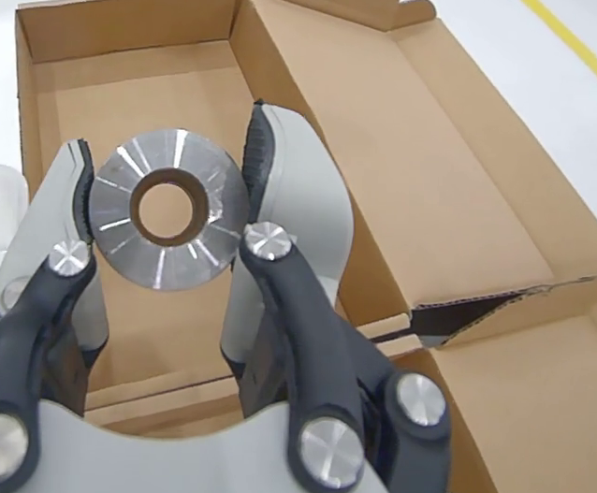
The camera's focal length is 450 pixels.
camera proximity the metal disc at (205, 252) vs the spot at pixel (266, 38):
metal disc at (205, 252)
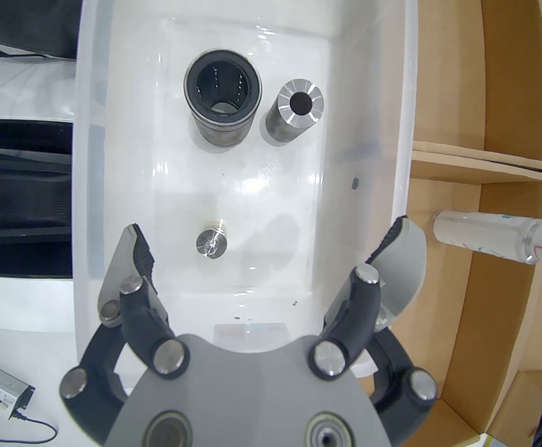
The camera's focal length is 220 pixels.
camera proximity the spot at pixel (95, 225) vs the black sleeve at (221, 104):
spot at pixel (95, 225)
